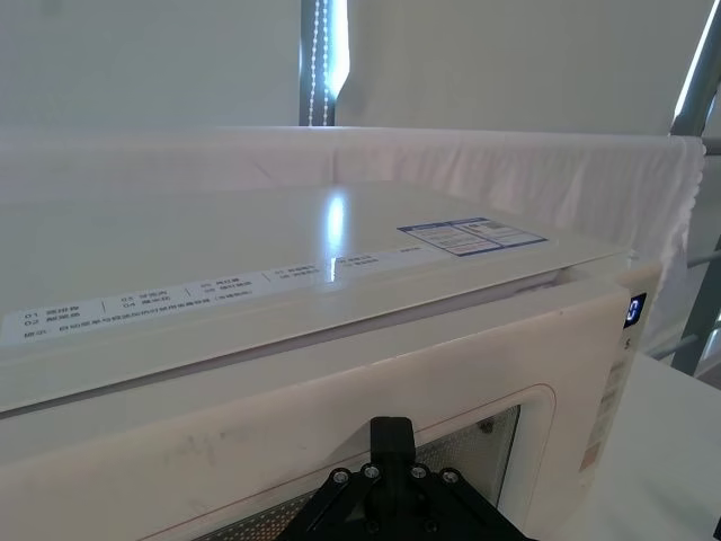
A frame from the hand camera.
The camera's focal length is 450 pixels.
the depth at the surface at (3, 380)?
6.0 inches.
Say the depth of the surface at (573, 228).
33.6 inches.
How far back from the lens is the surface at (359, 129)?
21.6 inches.
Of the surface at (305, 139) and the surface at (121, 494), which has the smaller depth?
The surface at (121, 494).
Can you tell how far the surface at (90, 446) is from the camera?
5.5 inches.
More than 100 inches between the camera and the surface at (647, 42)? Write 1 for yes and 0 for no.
0
